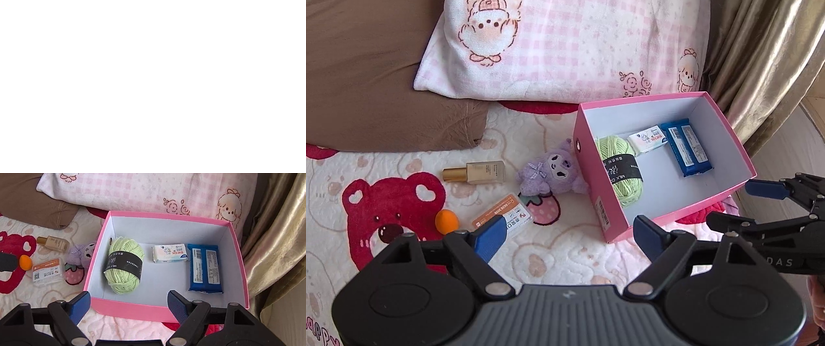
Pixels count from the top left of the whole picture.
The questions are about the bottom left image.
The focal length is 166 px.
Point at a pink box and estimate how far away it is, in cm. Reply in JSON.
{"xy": [166, 219], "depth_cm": 35.3}
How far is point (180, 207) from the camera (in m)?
0.417
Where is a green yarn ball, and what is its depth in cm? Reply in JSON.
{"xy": [124, 263], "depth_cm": 32.3}
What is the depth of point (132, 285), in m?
0.331
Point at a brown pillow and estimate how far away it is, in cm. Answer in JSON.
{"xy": [19, 175], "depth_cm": 44.9}
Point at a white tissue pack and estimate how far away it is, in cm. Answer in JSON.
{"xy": [170, 253], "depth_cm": 38.9}
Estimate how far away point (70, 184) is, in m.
0.401
